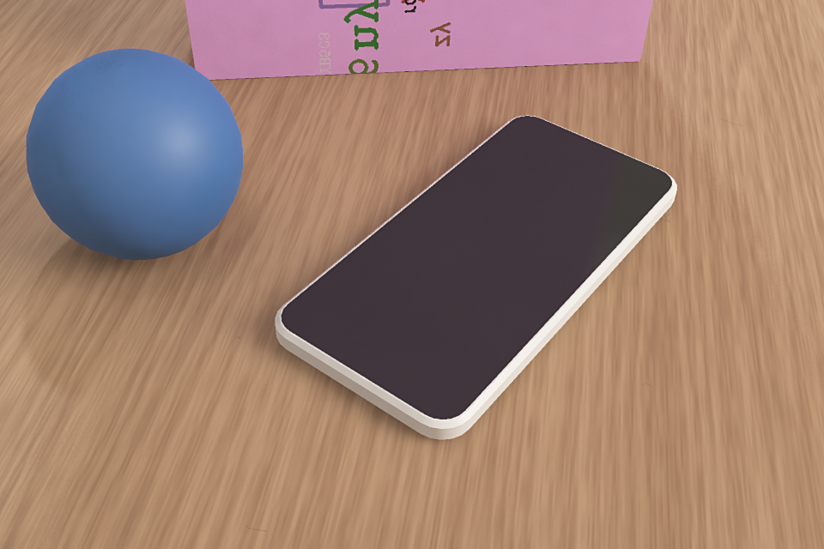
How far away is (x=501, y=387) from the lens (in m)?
0.28

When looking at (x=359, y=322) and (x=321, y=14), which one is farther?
(x=321, y=14)

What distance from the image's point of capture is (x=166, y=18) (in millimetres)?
441

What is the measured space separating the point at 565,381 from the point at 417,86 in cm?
16.4

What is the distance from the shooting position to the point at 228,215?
0.34 metres

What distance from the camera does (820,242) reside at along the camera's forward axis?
341 millimetres

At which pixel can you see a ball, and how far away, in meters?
(134,153), 0.281 meters

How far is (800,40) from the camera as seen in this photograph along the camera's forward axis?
1.444 ft

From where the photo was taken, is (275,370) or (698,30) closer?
(275,370)

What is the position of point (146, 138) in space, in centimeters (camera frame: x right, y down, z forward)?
(-7.6, -3.9, 28.1)

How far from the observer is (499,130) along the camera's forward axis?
370 millimetres

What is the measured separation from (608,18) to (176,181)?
0.21m

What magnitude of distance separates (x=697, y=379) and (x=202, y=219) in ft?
0.52

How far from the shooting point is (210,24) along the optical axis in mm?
387

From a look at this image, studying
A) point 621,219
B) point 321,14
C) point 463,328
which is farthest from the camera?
point 321,14

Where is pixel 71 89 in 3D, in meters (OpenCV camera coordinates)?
(-0.100, -0.054, 0.286)

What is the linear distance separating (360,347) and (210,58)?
0.17 metres

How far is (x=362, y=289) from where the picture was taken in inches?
12.09
